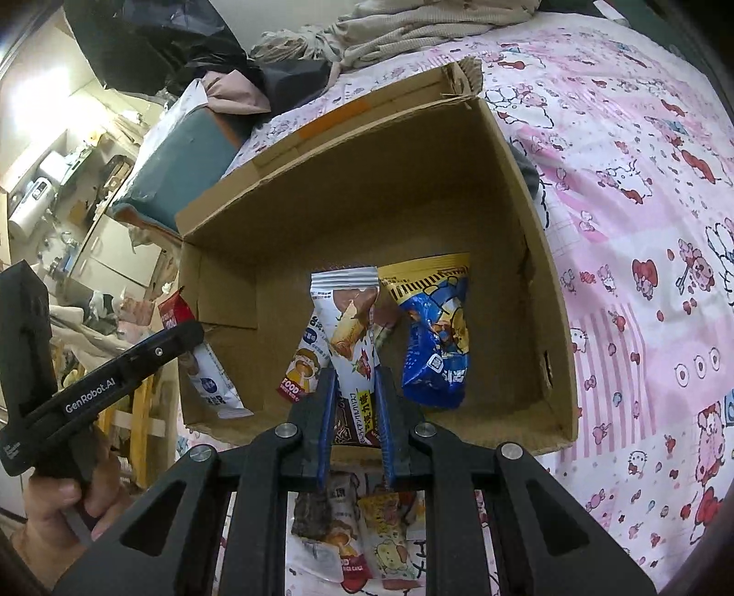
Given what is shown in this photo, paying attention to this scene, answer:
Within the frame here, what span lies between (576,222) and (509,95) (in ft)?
0.819

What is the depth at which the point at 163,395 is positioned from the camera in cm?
133.8

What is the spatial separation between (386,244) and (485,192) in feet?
0.322

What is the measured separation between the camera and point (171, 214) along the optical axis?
0.486 meters

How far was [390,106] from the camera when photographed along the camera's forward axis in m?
0.267

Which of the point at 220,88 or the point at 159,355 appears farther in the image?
the point at 220,88

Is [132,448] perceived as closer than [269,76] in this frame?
No

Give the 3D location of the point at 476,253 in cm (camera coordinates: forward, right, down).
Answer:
(20.4, 9.4, -4.0)

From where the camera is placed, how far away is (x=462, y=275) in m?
0.195

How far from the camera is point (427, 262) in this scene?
7.59 inches

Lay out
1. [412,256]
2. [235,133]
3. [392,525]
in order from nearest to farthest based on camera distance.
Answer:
[392,525], [412,256], [235,133]

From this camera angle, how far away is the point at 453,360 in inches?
6.67

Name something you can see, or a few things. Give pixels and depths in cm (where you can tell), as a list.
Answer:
- open cardboard box (542, 256): 10.3 cm
- sheet (642, 229)
- blue snack packet (436, 334): 16.5 cm
- white-and-brown chocolate snack packet (350, 330): 11.5 cm

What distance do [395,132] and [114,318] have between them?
2476 millimetres

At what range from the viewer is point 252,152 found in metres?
0.640

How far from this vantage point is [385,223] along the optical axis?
0.247 metres

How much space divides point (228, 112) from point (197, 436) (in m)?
0.881

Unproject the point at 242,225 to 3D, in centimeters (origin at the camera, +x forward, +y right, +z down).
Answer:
(23.4, -10.2, -7.2)
